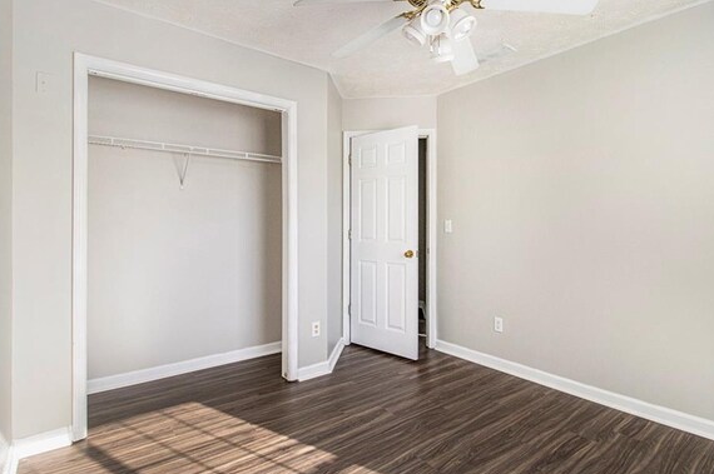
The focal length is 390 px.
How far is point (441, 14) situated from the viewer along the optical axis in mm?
1673

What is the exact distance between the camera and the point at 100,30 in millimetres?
2265

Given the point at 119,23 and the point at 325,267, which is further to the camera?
the point at 325,267

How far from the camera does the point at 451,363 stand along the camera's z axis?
140 inches

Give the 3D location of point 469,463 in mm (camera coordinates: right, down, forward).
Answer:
(582, 1174, 2079)

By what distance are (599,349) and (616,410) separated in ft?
1.27

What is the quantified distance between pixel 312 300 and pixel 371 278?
0.82 m

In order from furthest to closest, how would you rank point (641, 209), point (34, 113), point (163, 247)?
point (163, 247)
point (641, 209)
point (34, 113)

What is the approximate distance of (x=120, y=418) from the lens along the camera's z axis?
2527mm

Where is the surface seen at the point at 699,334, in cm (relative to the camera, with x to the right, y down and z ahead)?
(200, 57, 230)

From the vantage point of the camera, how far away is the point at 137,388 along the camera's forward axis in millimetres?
2995

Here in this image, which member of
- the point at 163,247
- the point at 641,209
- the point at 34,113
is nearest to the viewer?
the point at 34,113

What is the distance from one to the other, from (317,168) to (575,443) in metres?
2.52

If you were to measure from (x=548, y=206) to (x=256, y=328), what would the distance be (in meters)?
2.72

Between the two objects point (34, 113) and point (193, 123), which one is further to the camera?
point (193, 123)

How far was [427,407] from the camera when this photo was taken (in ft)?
8.87

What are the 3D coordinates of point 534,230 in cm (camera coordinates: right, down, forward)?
(141, -5, 312)

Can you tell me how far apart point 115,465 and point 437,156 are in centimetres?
336

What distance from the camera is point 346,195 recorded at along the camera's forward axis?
3.99 meters

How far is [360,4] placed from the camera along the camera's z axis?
7.30ft

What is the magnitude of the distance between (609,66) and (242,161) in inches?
116

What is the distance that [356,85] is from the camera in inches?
143

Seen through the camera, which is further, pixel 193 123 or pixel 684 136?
pixel 193 123
